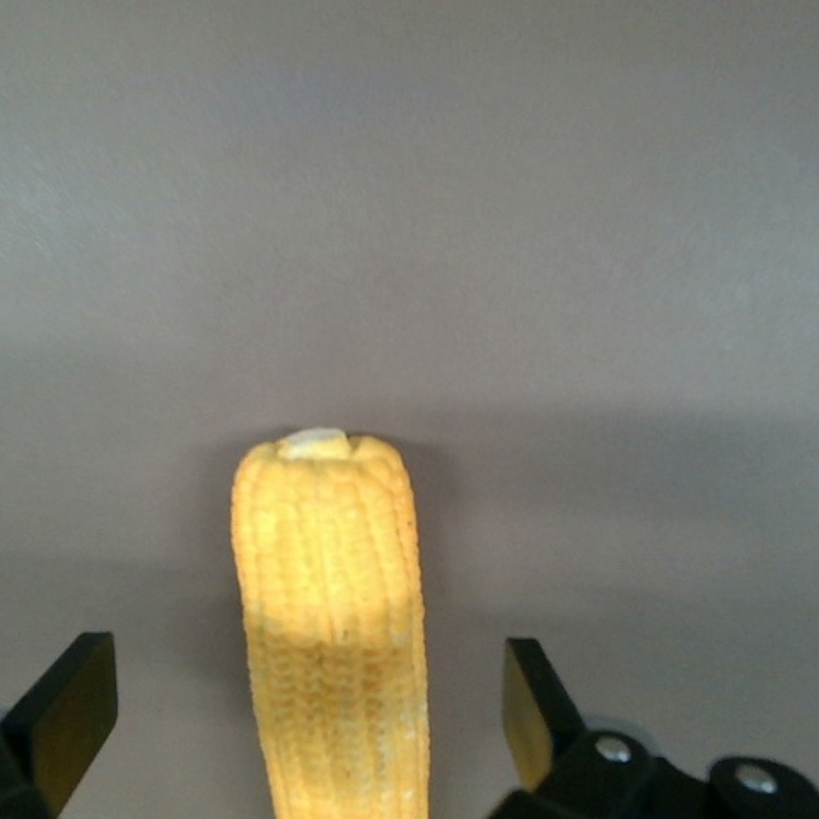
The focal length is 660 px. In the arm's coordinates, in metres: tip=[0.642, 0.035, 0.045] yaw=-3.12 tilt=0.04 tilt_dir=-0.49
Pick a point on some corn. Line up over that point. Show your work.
Corn: at (330, 615)
Spot straight below the gripper: (316, 648)
Error right in the picture ~ 0.003 m
Error up in the picture ~ 0.009 m
Picture right, in the arm's axes = (cos(yaw), sin(yaw)) = (cos(-3.12), sin(-3.12)) = (-1.000, -0.022)
Picture up, in the arm's axes = (-sin(yaw), cos(yaw)) = (0.022, -1.000)
Move = error right * picture right + error up * picture up = 0.003 * (-1.000, -0.022) + 0.009 * (0.022, -1.000) = (-0.003, -0.009) m
Goal = tip + move = (0.642, 0.035) + (-0.003, -0.009) = (0.639, 0.026) m
Distance to move = sqrt((-0.003)**2 + (-0.009)**2) = 0.009 m
Already lined up (within 0.02 m)? 0.009 < 0.02, so yes
